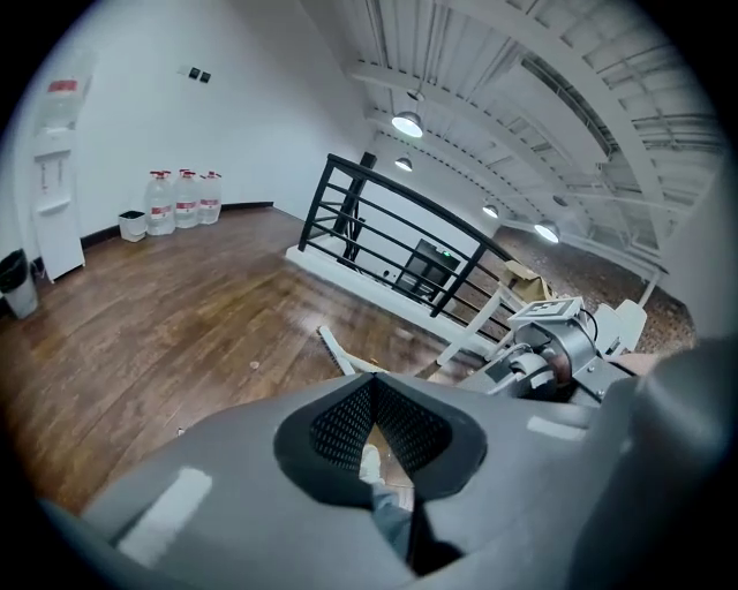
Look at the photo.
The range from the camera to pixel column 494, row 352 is 1.56 m.
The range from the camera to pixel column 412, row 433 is 0.07 m.
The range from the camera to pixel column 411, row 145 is 4.76 m.
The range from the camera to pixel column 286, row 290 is 1.18 m.
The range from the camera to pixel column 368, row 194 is 4.94 m.
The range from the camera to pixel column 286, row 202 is 2.91 m.
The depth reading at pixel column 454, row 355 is 1.47 m.
